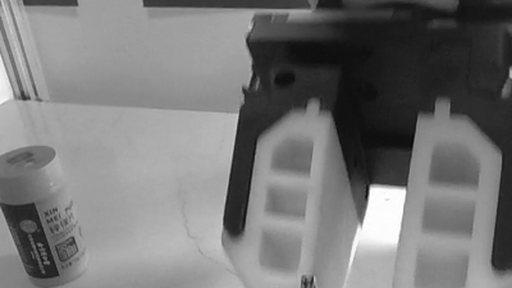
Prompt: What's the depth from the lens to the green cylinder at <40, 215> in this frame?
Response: 37.8 centimeters.

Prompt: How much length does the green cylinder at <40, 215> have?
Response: 11.6 centimeters.

